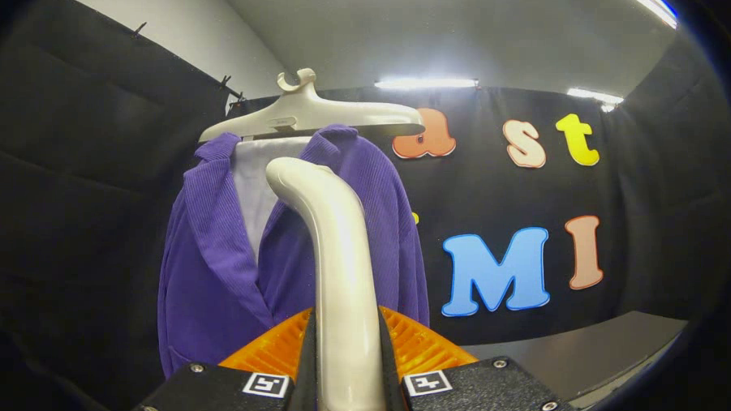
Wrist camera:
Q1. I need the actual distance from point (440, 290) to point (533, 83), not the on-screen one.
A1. It comes to 10.0ft.

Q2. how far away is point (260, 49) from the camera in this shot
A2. That's 6.8ft.

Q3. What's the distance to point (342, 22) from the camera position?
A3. The camera is 6.1ft from point (342, 22).

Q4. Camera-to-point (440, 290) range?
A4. About 2.4ft.

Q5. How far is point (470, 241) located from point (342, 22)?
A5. Roughly 7.8ft.

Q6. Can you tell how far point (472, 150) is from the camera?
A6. Looks like 2.9ft.

